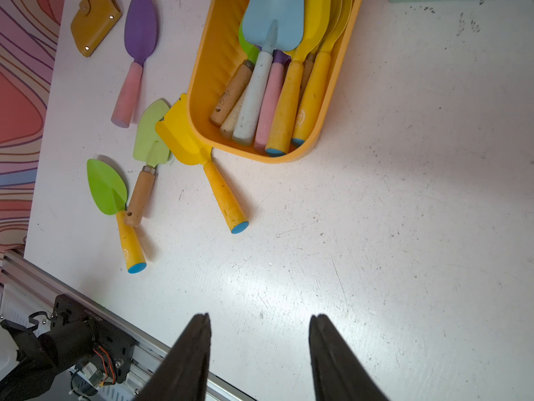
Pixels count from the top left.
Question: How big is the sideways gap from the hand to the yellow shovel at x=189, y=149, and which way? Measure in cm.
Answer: 11.7 cm to the left

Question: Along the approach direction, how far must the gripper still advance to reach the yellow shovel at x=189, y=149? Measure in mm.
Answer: 276 mm

